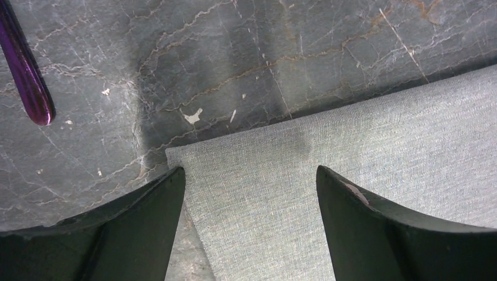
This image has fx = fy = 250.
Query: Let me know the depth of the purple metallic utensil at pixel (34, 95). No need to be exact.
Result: 12 centimetres
